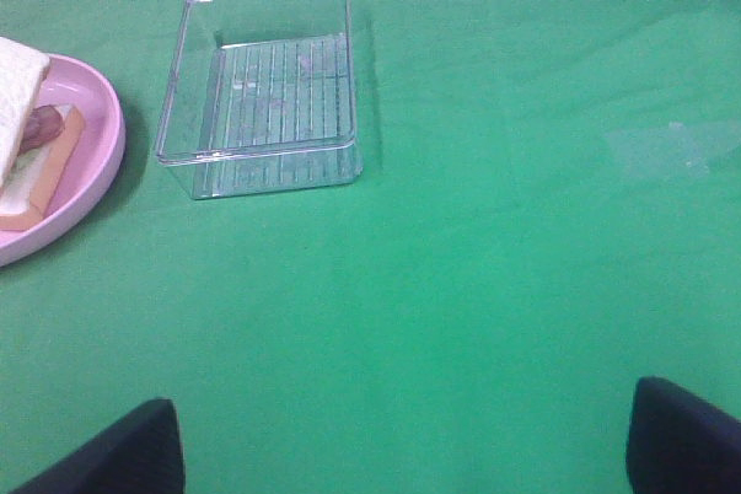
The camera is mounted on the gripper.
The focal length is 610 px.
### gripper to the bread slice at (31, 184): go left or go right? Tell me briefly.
For the bread slice at (31, 184), it's left.

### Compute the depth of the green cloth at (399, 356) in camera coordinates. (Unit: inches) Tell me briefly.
Its depth is about 14.1 inches.

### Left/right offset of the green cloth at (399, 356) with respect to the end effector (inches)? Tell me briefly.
0.3 inches to the right, more or less.

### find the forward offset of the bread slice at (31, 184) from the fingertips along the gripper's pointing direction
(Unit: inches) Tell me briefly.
That'd be 12.7 inches.

